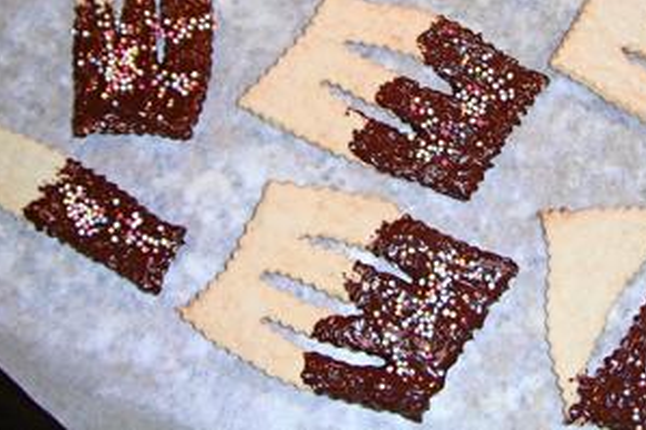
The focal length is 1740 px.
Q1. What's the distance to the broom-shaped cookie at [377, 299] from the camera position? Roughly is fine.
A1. Around 50 cm.

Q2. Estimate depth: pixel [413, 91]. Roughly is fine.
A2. 52 cm, roughly.

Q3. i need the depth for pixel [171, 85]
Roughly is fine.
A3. 51 cm.

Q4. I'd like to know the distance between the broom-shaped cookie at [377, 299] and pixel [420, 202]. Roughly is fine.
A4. The distance is about 3 cm.

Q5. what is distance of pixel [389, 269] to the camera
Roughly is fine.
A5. The depth is 51 cm.

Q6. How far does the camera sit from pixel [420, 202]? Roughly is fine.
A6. Its depth is about 51 cm.

